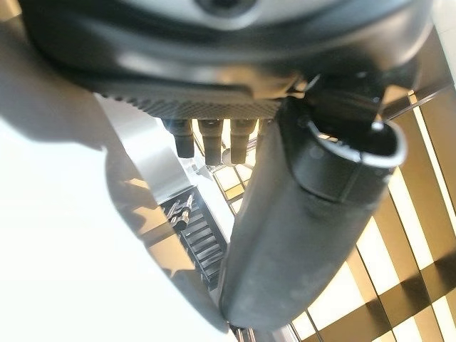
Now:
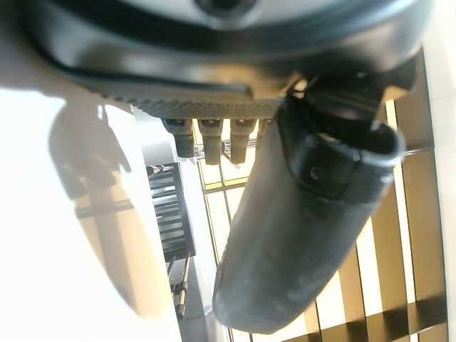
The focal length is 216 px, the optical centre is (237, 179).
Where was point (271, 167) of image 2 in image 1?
on the gripper
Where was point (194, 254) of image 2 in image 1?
hidden
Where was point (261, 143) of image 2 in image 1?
on the gripper
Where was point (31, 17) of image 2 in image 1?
on the gripper
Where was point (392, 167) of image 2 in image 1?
on the gripper
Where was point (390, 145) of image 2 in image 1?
on the gripper
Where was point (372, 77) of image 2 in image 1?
on the gripper
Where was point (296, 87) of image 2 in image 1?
on the gripper
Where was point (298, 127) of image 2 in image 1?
on the gripper
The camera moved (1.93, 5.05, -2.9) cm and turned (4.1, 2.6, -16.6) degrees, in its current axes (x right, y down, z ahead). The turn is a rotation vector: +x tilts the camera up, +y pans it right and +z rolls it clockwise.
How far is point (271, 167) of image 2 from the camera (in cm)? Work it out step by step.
Match in image 1: it moves with the camera, so can't triangulate
Depth by eye ≈ 5.8 cm
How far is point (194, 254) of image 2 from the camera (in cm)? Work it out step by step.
Match in image 1: hidden, so can't triangulate
Depth by eye ≈ 49.4 cm
